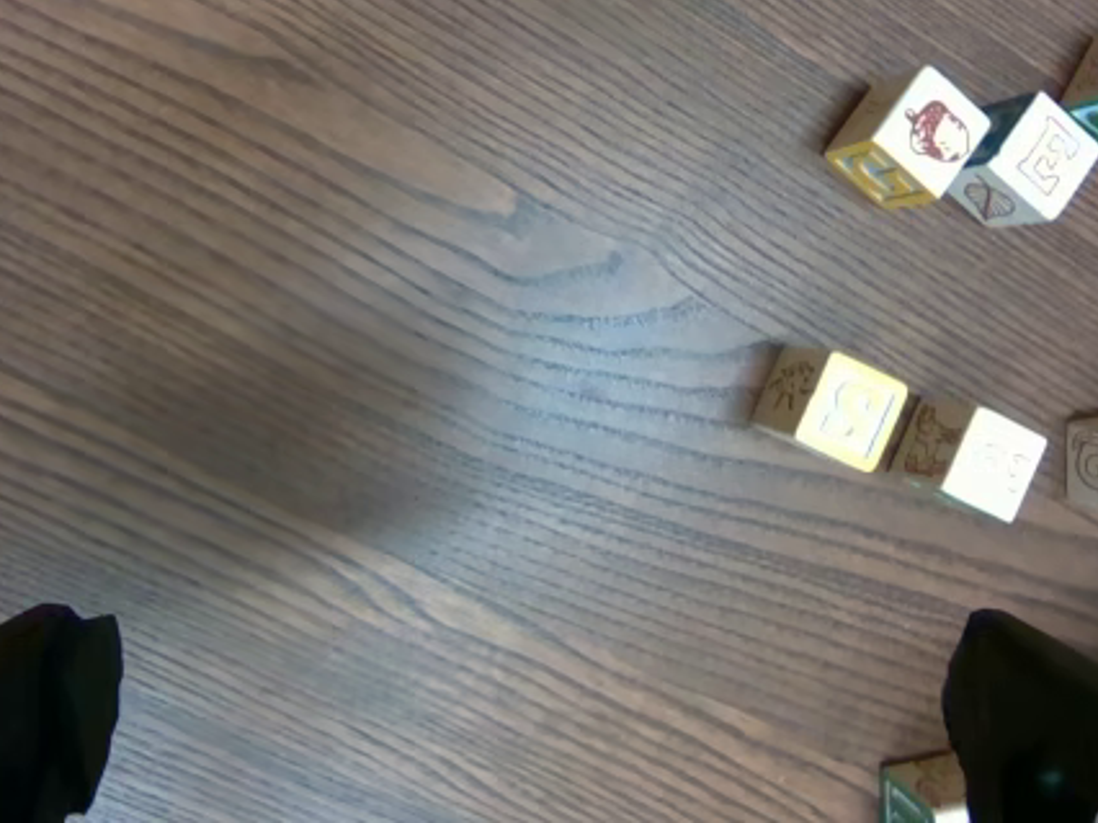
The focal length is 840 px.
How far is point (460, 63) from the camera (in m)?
0.265
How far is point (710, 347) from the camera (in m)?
0.286
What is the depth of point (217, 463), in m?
0.259
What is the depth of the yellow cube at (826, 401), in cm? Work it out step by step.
Real size ≈ 4.1 cm
Opposite edges: (769, 377), (892, 430)
Apparent size = √((892 − 769)² + (430 − 377)²) = 134 px
Distance = focal length × real size / apparent size = 840 × 4.1 / 134 = 25.7 cm
